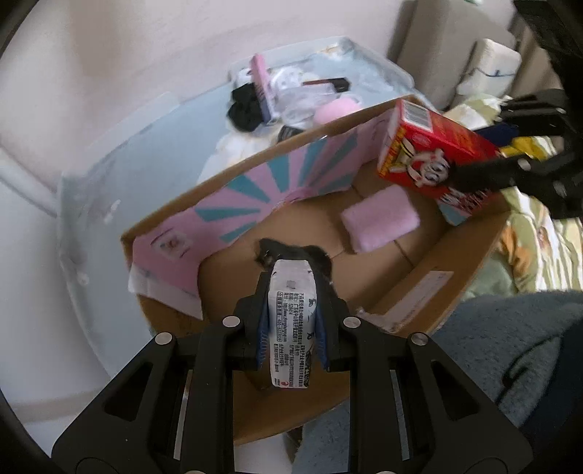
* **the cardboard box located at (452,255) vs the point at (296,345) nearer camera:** The point at (296,345)
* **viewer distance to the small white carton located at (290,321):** 8.9 centimeters
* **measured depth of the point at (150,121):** 29.5 centimeters
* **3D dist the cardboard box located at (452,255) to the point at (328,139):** 14.9 centimeters
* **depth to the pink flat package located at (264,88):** 26.4 centimeters
